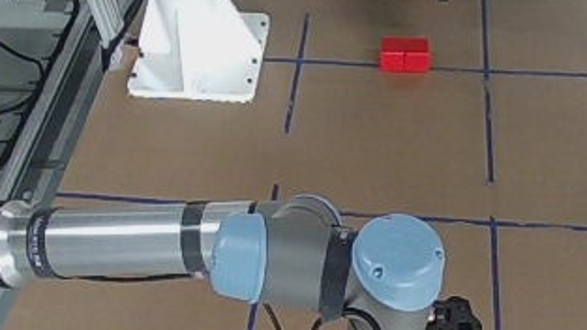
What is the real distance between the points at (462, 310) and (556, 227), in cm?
58.7
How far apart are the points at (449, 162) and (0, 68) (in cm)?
196.7
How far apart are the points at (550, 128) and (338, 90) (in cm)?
43.5
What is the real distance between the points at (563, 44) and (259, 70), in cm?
66.3
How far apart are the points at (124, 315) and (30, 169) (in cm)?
143.9
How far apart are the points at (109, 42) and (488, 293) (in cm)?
92.9
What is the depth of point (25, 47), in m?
2.576
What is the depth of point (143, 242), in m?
0.708
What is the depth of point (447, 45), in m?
1.512
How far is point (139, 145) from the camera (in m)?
1.346
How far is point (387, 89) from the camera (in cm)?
144.2
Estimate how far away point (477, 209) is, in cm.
125.8
